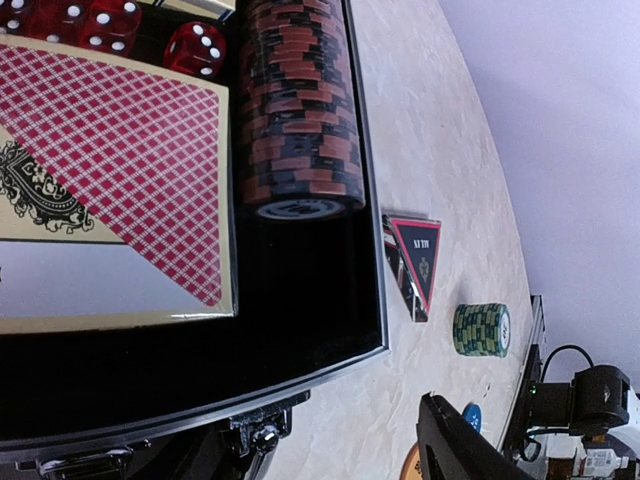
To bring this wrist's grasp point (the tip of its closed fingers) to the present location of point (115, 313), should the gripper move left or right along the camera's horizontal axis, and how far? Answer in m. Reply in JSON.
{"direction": "left", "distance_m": 0.043}

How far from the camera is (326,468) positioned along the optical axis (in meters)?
0.133

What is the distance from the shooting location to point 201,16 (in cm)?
9.3

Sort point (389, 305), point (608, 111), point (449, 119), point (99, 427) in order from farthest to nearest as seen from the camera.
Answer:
1. point (608, 111)
2. point (449, 119)
3. point (389, 305)
4. point (99, 427)

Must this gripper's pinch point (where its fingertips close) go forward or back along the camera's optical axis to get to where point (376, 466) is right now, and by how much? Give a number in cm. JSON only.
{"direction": "forward", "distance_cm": 6.3}

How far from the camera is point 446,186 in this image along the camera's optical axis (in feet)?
0.858

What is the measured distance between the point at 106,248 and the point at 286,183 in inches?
1.89

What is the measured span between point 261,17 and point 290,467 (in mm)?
163

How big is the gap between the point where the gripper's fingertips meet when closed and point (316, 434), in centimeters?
4.8

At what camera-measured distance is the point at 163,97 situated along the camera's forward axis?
0.251ft

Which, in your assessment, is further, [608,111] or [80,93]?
[608,111]

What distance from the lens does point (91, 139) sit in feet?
0.205

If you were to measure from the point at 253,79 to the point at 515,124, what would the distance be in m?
0.468

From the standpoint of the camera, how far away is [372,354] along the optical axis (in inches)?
4.26

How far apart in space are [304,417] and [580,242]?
0.531m

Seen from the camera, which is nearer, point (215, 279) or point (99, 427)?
point (99, 427)

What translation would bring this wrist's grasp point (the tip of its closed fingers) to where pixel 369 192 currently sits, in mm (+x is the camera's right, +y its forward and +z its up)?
(15, 22, 67)

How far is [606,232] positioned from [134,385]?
23.52 inches

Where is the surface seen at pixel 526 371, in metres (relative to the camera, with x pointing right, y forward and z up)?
(0.289, 0.416, -0.184)

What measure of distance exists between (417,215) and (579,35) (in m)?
0.408

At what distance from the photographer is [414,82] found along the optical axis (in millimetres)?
252

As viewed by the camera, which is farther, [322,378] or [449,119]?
[449,119]

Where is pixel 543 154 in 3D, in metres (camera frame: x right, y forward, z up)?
(0.323, 0.434, 0.125)

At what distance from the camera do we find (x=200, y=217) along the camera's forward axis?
0.081 m

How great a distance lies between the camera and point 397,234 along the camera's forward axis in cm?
17.7

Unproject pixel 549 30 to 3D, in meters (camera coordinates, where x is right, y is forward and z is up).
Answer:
(0.313, 0.353, 0.288)

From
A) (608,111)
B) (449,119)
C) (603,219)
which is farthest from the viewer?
(603,219)
